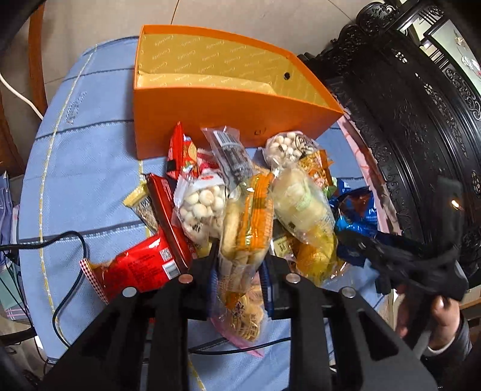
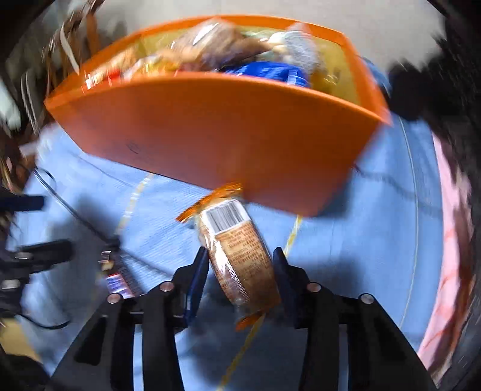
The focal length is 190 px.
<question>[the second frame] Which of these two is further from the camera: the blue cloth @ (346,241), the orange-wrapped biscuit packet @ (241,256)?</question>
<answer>blue cloth</answer>
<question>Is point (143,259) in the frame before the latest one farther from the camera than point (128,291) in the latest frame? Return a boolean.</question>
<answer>True</answer>
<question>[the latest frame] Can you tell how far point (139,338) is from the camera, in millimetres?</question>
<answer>113</answer>
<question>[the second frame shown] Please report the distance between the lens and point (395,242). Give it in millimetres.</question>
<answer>147</answer>
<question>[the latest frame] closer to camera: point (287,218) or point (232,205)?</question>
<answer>point (232,205)</answer>
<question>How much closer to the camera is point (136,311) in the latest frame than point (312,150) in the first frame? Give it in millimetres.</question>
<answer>188</answer>
